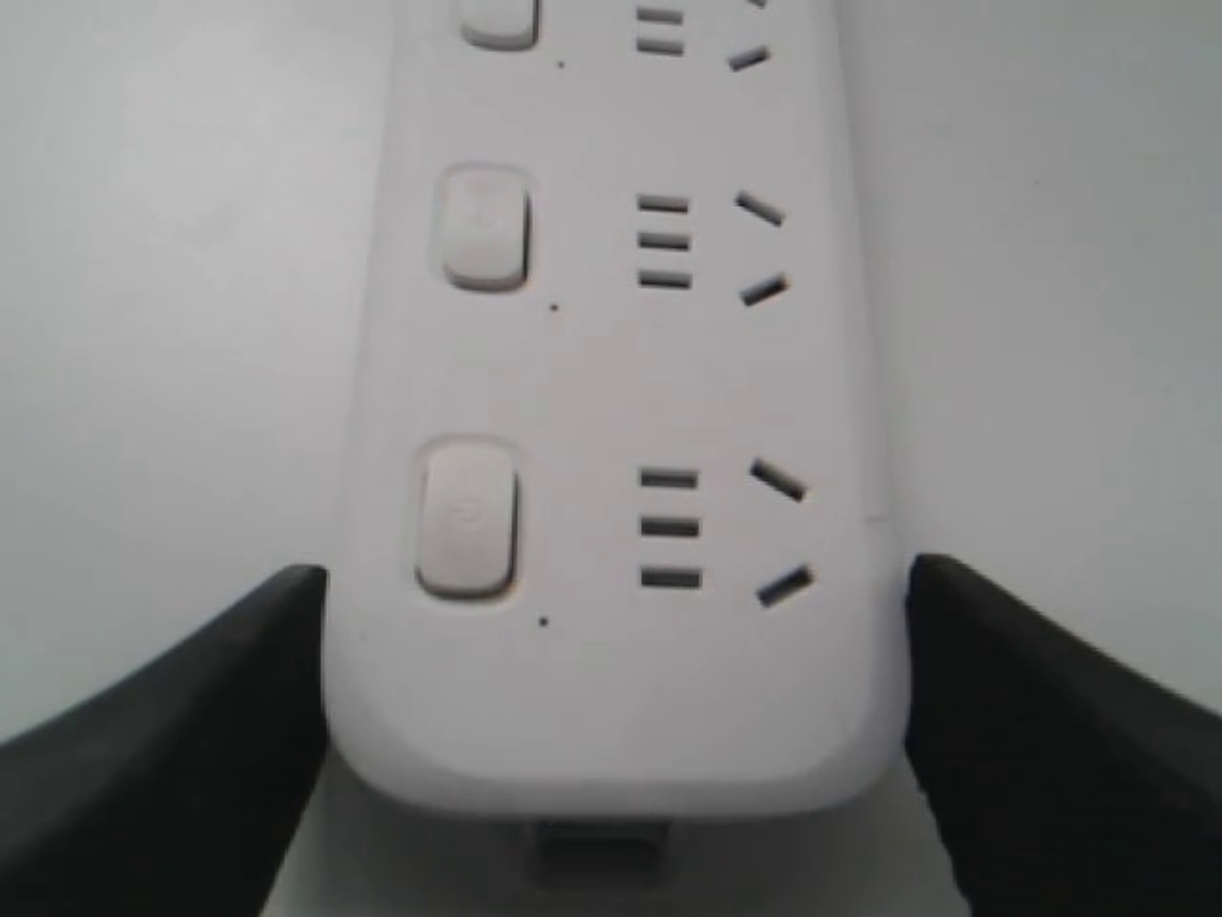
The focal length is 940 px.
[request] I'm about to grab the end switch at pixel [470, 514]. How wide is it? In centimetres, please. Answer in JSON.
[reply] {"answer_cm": 1.1}
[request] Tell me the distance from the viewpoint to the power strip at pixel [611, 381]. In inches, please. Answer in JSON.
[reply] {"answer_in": 4.7}
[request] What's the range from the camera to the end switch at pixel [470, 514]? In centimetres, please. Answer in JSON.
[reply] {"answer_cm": 11.0}
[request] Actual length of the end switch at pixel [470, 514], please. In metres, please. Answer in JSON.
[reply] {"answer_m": 0.018}
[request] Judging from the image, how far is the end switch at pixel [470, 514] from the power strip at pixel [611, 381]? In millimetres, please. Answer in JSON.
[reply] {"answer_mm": 25}
